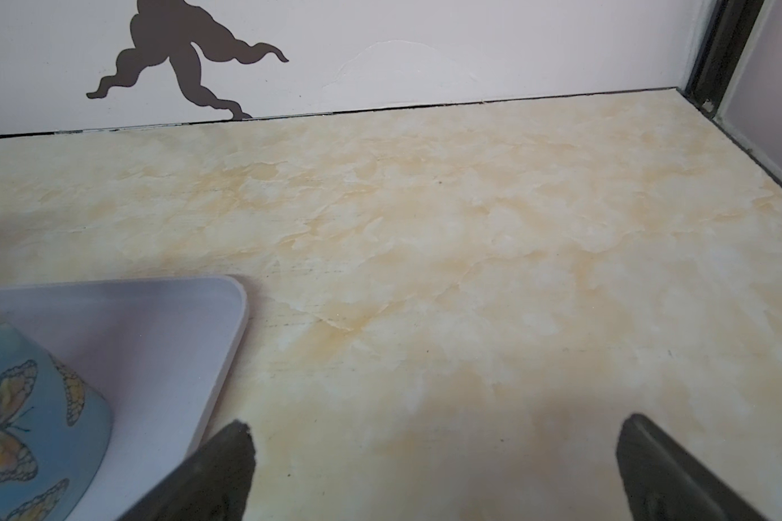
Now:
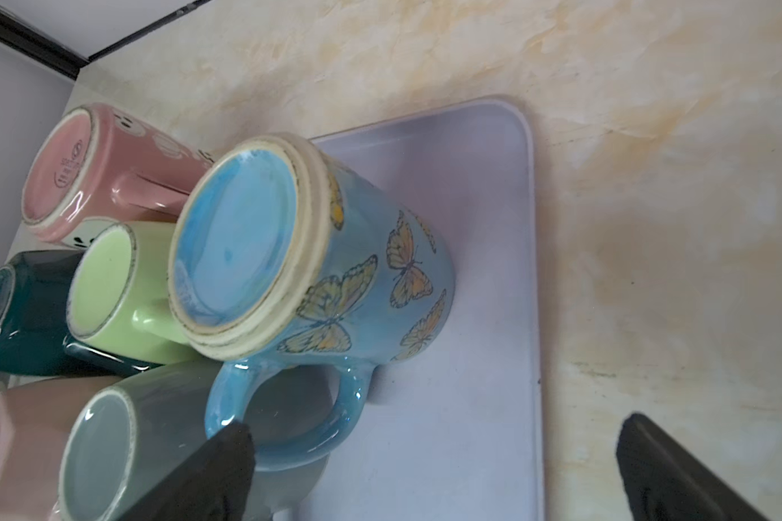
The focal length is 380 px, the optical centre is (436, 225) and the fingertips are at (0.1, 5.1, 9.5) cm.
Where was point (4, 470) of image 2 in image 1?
out of view
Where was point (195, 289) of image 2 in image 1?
out of view
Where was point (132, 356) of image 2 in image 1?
out of view
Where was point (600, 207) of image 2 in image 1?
[288, 390]
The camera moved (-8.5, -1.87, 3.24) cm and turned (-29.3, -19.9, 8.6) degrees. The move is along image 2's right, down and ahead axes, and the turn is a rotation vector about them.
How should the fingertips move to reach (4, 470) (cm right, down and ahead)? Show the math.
Same point in image 1: out of view, so can't triangulate
Depth by eye ≈ 17.9 cm
Right of the camera ≈ -20.4 cm
Down from the camera ≈ 10.9 cm
From the fingertips = (right, down, depth) - fingertips = (-20.4, 10.9, 17.9) - (0.1, 5.1, 9.5) = (-20.5, 5.8, 8.4) cm
Would the fingertips close on that exact spot? no
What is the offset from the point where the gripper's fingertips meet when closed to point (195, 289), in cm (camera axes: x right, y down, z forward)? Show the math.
Same point in image 1: out of view, so can't triangulate
Depth by eye ≈ 14.4 cm
Right of the camera = (x - centre x) × depth / focal length = (195 - 436) × 14.4 / 380 = -9.1 cm
Down from the camera = (y - centre y) × depth / focal length = (289 - 225) × 14.4 / 380 = 2.4 cm
From the fingertips = (right, down, depth) - fingertips = (-9.1, 2.4, 14.4) - (0.1, 5.1, 9.5) = (-9.2, -2.7, 4.9) cm
Would the fingertips close on that exact spot? no
